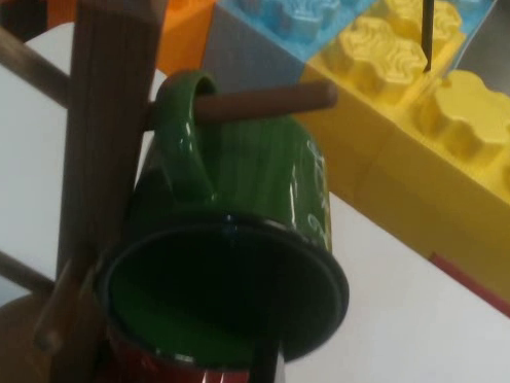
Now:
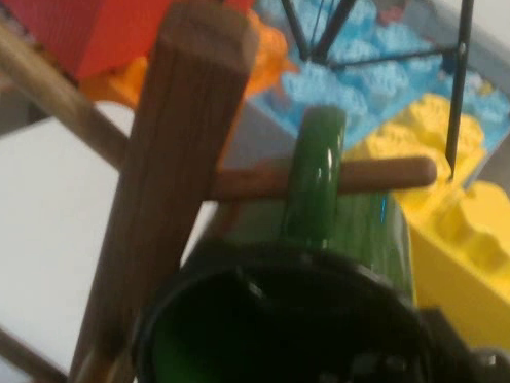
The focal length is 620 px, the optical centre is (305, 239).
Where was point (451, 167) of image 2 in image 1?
[428, 57]
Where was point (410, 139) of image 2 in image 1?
[385, 31]
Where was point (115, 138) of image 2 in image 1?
[58, 79]
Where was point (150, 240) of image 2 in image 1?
[103, 167]
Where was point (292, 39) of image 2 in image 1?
out of view
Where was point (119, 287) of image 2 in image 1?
[84, 208]
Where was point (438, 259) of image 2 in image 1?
[417, 152]
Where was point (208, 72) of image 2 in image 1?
[123, 24]
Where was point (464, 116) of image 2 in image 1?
[439, 2]
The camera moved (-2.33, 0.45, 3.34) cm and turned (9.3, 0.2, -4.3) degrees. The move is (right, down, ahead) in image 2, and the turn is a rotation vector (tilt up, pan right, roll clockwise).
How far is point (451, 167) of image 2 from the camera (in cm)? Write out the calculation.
In image 1: (428, 57)
Lens distortion: small
Corrected for the turn = (428, 57) rotated by (-9.3, -0.2, 4.3) degrees = (431, 171)
Shift in x = 431 − 451 = -20 px
Pixels from centre = 431 − 305 = 126 px
Depth = (focal length × move right − pixels from centre × move ahead) / shift = (620 × (-2.33) − 126 × 3.34) / (-20) = (-1444.6 − 420.84) / (-20) = -1865.44 / (-20) = 93.3 cm
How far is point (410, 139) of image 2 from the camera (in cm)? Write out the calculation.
In image 1: (385, 31)
Lens distortion: small
Corrected for the turn = (385, 31) rotated by (-9.3, -0.2, 4.3) degrees = (391, 144)
Shift in x = 391 − 410 = -19 px
Pixels from centre = 391 − 305 = 86 px
Depth = (focal length × move right − pixels from centre × move ahead) / shift = (620 × (-2.33) − 86 × 3.34) / (-19) = (-1444.6 − 287.24) / (-19) = -1731.84 / (-19) = 91.1 cm
